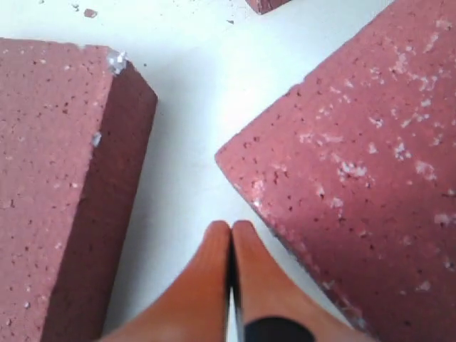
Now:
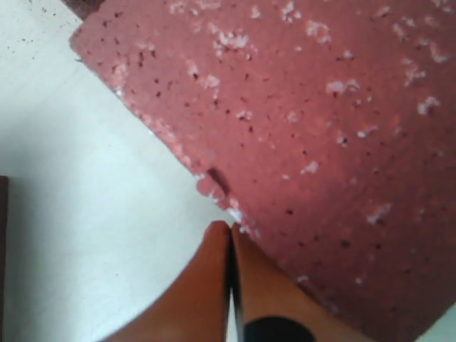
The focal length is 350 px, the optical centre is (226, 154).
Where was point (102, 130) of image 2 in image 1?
[240, 77]
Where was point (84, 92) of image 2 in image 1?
[230, 46]
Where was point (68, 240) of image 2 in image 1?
[199, 154]
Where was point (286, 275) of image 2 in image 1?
on the gripper
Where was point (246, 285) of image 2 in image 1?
on the gripper
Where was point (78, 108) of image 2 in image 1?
[223, 57]
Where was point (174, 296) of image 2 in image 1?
on the gripper
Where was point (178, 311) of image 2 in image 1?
on the gripper
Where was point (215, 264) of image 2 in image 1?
on the gripper
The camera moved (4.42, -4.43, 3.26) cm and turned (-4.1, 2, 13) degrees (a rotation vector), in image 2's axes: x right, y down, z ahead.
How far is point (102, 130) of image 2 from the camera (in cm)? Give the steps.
Match in image 1: (240, 77)
Lens distortion: small
With the camera's turn undone = (240, 77) rotated by (4.1, -2, -13) degrees = (207, 51)
Shift in x = 207 - 102 = 105 px
Pixels from centre = 207 - 226 = -19 px
Depth = (focal length × move right - pixels from centre × move ahead) / shift = (350 × 4.42 - (-19) × 3.26) / 105 = (1547 - (-61.94)) / 105 = 1608.94 / 105 = 15.3 cm
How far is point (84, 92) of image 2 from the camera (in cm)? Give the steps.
Match in image 1: (230, 46)
Lens distortion: small
With the camera's turn undone = (230, 46) rotated by (4.1, -2, -13) degrees = (190, 21)
Shift in x = 190 - 84 = 106 px
Pixels from centre = 190 - 226 = -36 px
Depth = (focal length × move right - pixels from centre × move ahead) / shift = (350 × 4.42 - (-36) × 3.26) / 106 = (1547 - (-117.36)) / 106 = 1664.36 / 106 = 15.7 cm
